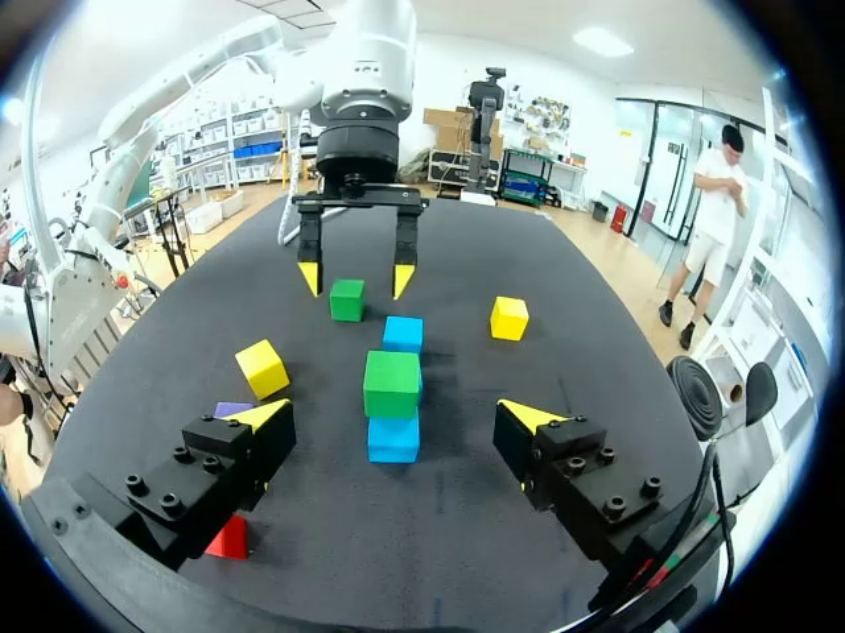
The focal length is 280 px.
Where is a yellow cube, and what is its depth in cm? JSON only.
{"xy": [259, 361], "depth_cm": 18.4}
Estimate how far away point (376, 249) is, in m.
0.399
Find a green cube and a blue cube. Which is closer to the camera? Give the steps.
Green cube: at (391, 375), depth: about 15.2 cm
Blue cube: at (403, 332), depth: about 22.3 cm
Depths: 15.2 < 22.3
Closer: green cube
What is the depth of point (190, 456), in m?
0.049
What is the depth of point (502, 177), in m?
3.529
